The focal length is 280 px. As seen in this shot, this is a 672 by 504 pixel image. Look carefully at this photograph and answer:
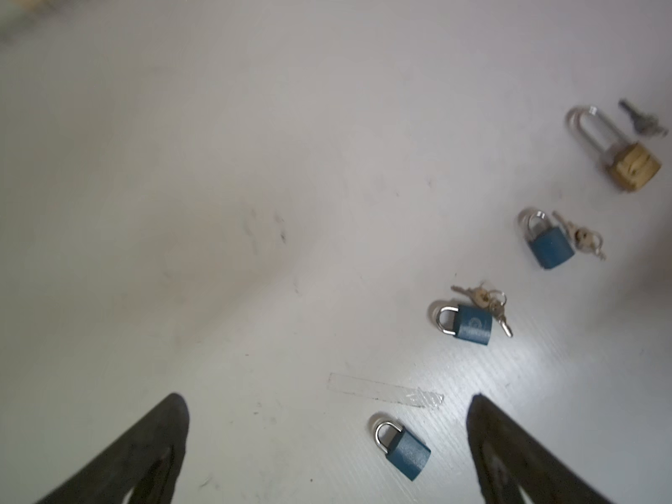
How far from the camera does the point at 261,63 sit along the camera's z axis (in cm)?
24.8

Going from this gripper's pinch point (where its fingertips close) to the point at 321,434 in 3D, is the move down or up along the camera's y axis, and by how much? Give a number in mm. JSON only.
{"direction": "down", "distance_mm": 82}

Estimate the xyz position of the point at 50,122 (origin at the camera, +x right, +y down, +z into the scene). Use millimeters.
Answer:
(-249, -106, 238)

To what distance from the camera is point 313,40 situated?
0.824 feet

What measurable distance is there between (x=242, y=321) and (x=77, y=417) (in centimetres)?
14.6

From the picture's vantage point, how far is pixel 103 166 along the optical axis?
235mm

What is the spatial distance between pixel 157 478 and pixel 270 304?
0.490ft

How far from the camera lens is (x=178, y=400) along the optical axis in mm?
89

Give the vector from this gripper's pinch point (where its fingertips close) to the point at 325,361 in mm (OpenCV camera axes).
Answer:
(-5, 31, 130)

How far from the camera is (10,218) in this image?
228 millimetres

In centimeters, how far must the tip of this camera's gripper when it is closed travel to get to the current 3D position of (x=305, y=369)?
13.5

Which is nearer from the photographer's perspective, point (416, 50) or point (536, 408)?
point (536, 408)

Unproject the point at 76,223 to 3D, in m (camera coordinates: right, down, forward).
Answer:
(-0.218, -0.022, 0.229)

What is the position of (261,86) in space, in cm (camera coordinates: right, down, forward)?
(-6.6, -13.6, 24.5)

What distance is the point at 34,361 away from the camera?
217 mm

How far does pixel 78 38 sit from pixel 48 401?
11.52 inches

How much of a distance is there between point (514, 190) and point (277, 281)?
0.694ft

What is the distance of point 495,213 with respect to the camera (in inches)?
9.42

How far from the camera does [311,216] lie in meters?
0.235

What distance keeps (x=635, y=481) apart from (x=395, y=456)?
0.620 ft

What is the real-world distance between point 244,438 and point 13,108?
1.087ft

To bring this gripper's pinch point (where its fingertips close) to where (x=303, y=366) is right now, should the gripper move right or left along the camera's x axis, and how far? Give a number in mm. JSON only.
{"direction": "left", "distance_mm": 22}

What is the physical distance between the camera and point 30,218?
0.229 m

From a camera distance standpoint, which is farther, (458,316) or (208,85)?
(208,85)
